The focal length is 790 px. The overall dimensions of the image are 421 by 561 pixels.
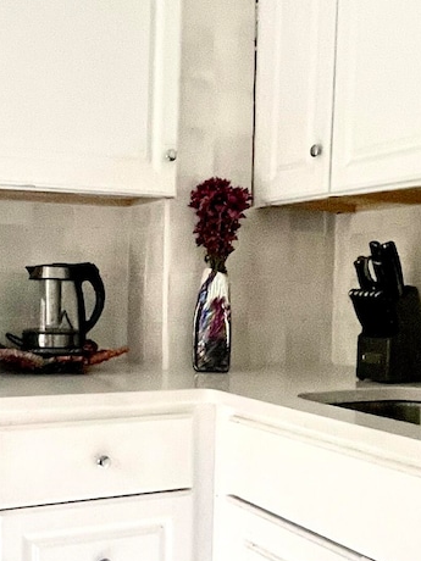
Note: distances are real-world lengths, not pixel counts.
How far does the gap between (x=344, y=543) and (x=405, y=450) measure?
23 cm

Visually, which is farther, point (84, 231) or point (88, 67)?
point (84, 231)

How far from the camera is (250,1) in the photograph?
2.12 metres

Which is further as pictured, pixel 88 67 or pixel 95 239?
pixel 95 239

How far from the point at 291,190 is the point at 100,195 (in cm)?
46

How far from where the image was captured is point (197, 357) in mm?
1917

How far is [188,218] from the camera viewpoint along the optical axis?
6.61ft

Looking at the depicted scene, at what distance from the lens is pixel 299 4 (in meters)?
1.96

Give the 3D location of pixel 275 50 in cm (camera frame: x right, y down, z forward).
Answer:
(16, -56, 204)

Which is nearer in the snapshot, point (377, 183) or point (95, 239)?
point (377, 183)

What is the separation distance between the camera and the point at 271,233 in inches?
85.5

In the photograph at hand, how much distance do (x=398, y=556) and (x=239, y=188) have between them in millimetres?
1063

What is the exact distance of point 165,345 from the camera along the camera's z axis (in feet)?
6.52

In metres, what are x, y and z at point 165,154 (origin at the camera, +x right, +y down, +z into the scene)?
(-0.11, -0.29, 1.89)

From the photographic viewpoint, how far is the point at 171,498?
1.62 meters

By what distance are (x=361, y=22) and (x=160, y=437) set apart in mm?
963

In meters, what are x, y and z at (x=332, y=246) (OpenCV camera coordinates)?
(0.34, -0.09, 2.29)

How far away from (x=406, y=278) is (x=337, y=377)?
0.32m

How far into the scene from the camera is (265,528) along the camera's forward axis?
149 cm

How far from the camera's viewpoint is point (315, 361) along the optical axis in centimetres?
225

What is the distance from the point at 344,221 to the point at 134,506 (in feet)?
3.48
